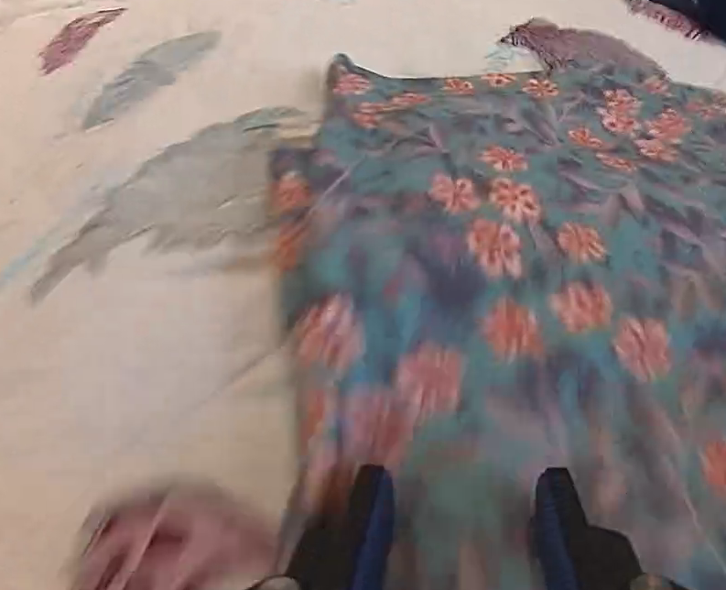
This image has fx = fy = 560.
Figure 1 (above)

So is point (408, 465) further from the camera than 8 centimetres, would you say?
Yes.
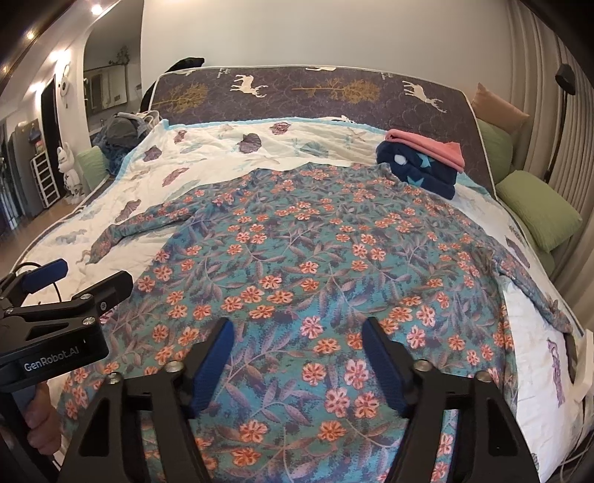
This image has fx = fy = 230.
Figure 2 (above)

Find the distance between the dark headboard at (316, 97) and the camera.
About 90.4 centimetres.
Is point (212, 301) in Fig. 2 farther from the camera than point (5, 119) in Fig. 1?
No.
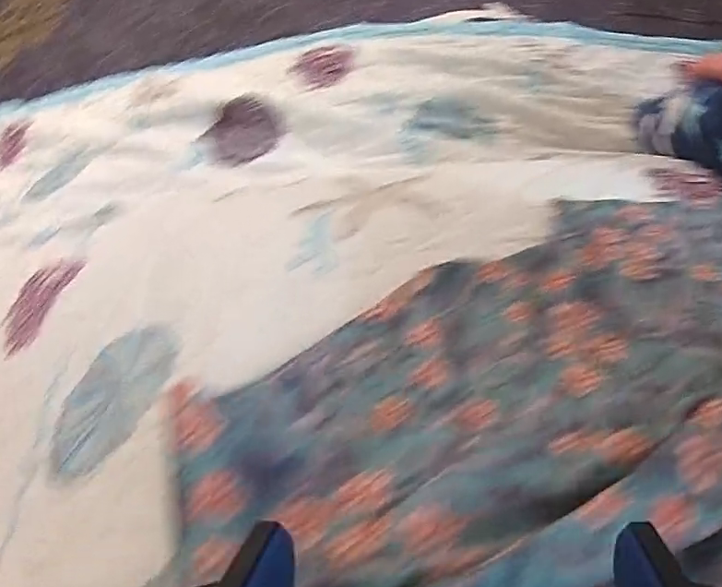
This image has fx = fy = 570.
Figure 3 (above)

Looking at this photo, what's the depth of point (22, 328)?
About 42.5 centimetres.
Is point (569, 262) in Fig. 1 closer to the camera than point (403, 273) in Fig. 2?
Yes.
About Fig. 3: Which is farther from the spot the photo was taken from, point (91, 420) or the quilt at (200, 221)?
The quilt at (200, 221).
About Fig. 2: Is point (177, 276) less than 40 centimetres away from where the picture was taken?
Yes.
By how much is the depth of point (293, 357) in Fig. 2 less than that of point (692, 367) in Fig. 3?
6.3 centimetres.
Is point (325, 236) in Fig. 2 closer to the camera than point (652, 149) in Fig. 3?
Yes.
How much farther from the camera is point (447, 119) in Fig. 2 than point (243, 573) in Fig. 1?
68.9 centimetres.
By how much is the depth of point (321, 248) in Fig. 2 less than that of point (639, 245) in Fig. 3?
5.9 centimetres.
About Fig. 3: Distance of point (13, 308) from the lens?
About 45.8 centimetres.
